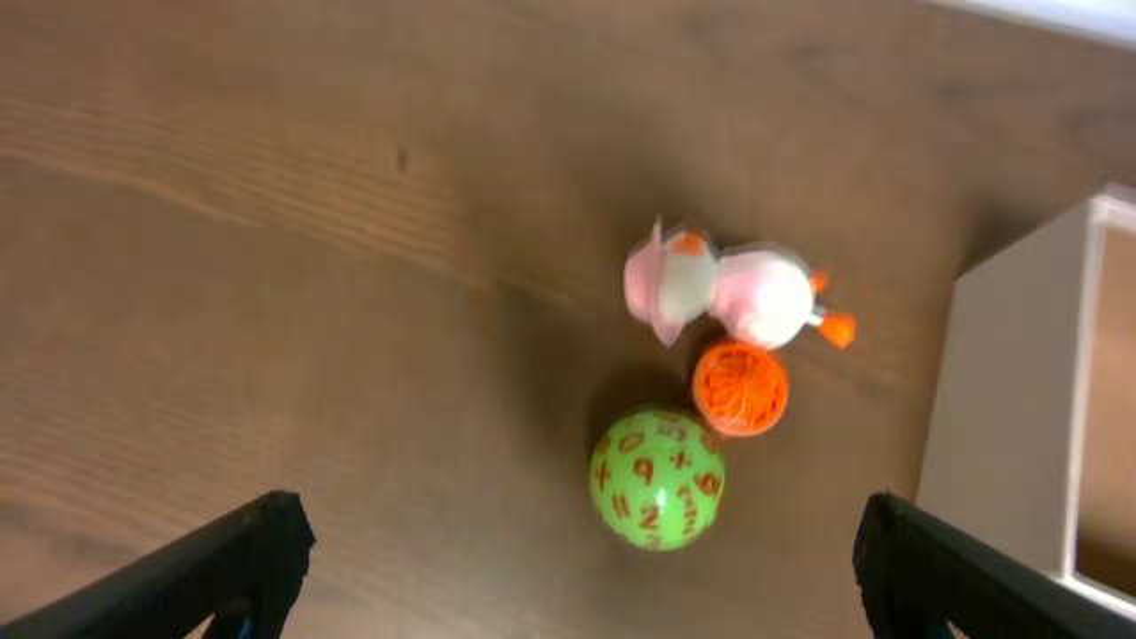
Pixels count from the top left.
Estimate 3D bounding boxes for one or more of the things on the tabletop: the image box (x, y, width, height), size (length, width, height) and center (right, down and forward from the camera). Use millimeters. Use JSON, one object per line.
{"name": "white and pink toy", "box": [625, 222, 231, 128], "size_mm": [124, 73, 49], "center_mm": [94, -7, 329]}

